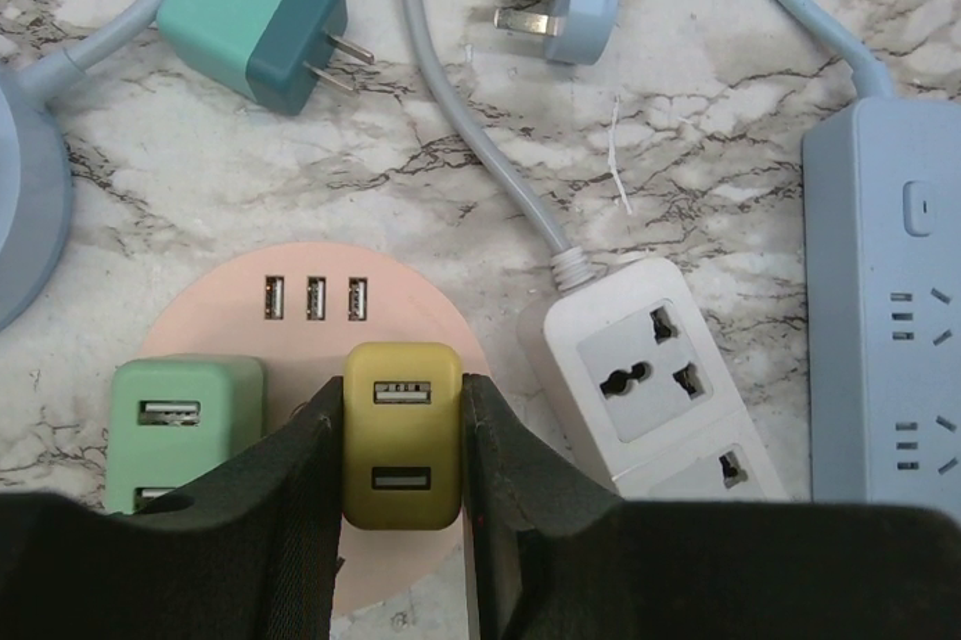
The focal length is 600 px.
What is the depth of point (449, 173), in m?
0.201
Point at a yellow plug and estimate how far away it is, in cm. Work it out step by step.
Position in the image: (402, 439)
Edges: (403, 342), (403, 529)
Size in pixels = 529 - 342 = 187 px
True size ≈ 3.9 cm
Distance = focal length * true size / size in pixels = 600 * 3.9 / 187 = 12.5 cm
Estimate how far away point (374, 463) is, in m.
0.125
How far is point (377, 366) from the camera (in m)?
0.127
